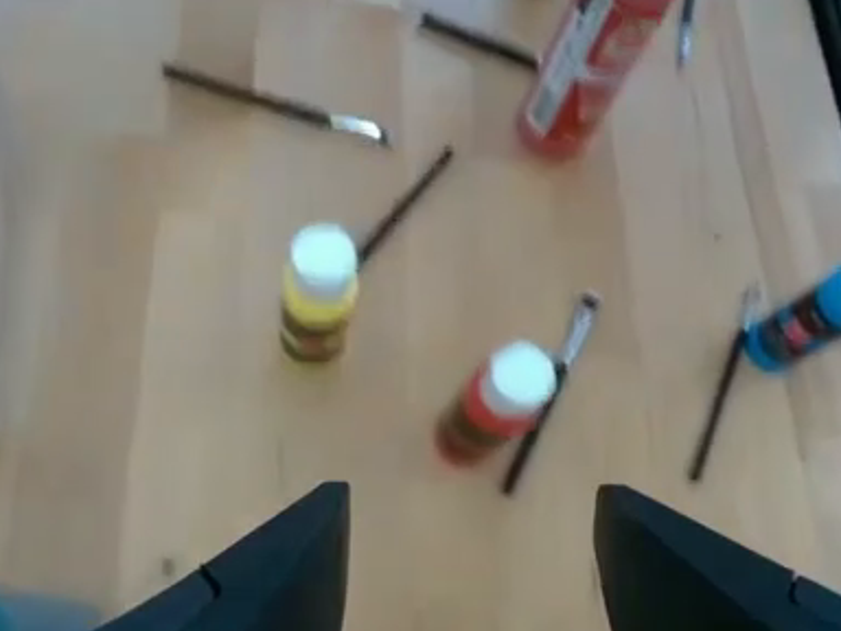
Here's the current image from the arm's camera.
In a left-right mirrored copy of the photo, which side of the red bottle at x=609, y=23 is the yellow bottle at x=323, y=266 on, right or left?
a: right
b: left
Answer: a
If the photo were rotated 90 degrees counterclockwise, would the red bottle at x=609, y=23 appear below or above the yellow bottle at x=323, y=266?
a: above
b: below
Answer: a
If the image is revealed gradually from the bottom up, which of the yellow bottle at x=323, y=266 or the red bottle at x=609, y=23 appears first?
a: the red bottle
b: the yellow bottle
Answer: b
